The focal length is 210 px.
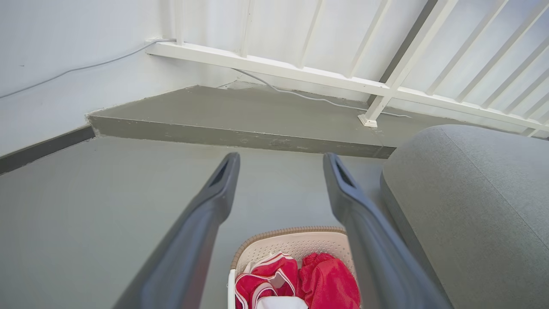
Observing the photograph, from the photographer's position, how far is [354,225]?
0.240 ft

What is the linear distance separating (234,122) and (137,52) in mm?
336

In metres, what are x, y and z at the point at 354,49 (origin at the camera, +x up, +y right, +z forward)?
(0.406, 0.335, 0.861)

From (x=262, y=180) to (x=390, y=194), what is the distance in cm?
38.9

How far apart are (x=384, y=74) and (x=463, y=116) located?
55.4 cm

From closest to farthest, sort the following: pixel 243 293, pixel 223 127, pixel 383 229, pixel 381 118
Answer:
pixel 383 229 < pixel 243 293 < pixel 223 127 < pixel 381 118

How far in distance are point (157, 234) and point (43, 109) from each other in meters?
0.41

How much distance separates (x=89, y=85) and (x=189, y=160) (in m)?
0.32

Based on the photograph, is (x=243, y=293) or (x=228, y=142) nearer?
(x=243, y=293)

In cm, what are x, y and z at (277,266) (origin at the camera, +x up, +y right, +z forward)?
(-25.3, 0.9, 43.9)

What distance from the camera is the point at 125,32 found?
0.52m

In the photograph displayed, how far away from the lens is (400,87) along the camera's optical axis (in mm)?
827

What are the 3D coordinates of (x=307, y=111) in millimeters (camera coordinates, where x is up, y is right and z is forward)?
(146, 143, 869)

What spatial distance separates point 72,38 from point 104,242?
45.4cm

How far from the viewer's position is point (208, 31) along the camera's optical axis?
0.71 meters

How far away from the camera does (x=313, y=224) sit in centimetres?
59.4

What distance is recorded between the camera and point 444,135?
1.689ft

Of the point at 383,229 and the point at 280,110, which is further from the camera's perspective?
the point at 280,110

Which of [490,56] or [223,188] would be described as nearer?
[223,188]

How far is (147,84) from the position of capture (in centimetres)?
65.6

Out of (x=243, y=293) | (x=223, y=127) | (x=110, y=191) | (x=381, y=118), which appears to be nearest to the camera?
(x=243, y=293)

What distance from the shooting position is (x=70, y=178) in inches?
20.15

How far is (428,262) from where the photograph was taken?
1.592 feet
